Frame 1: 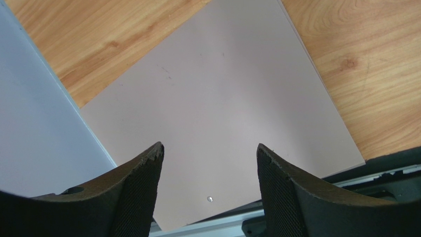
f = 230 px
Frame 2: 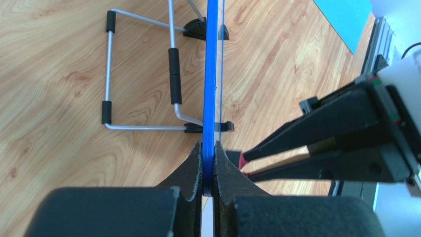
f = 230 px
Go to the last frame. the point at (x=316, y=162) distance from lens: 16.1cm
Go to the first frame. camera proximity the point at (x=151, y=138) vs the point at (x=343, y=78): The point at (x=343, y=78)
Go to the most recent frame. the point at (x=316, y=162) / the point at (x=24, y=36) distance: 30.9cm
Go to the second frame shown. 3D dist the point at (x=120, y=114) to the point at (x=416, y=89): 27.1cm
